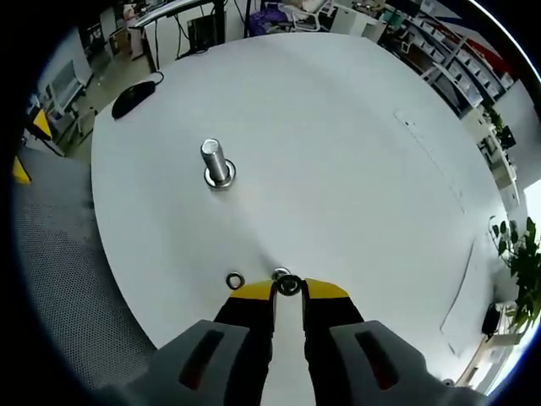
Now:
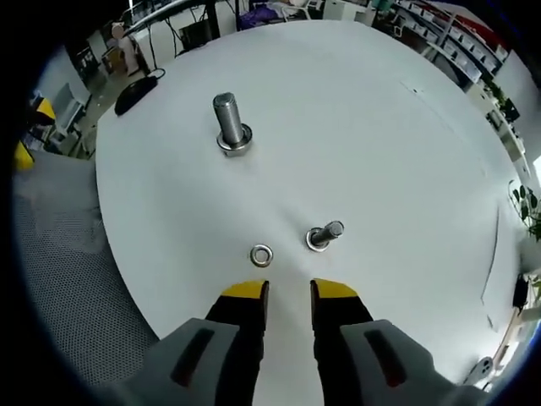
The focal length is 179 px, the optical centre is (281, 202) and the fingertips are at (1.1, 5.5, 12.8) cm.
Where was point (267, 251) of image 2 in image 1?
[241, 278]
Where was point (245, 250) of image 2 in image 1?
[223, 275]
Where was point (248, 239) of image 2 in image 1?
[225, 267]
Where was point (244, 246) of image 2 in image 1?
[222, 272]
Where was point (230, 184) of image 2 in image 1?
[213, 217]
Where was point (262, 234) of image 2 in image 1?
[237, 265]
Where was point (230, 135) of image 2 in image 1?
[216, 174]
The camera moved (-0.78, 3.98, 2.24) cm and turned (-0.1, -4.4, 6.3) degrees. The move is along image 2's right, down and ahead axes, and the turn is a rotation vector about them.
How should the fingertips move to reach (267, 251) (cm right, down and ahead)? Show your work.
Same point in image 1: (241, 278)
Lens distortion: too large to triangulate
Estimated depth ≈ 14.6 cm
Right of the camera = (x − centre x) × depth / focal length = (267 − 281) × 14.6 / 179 = -1.1 cm
Down from the camera = (y − centre y) × depth / focal length = (251 − 202) × 14.6 / 179 = 4.0 cm
From the fingertips = (right, down, depth) − fingertips = (-1.1, 4.0, 14.6) − (1.1, 5.5, 12.8) = (-2.2, -1.5, 1.8) cm
Would the fingertips close on that exact spot? no
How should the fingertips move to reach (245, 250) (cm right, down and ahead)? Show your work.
Same point in image 1: (223, 275)
Lens distortion: too large to triangulate
Estimated depth ≈ 14.6 cm
Right of the camera ≈ -3.1 cm
Down from the camera ≈ 4.1 cm
From the fingertips = (right, down, depth) − fingertips = (-3.1, 4.1, 14.6) − (1.1, 5.5, 12.8) = (-4.2, -1.4, 1.8) cm
Would the fingertips close on that exact spot? no
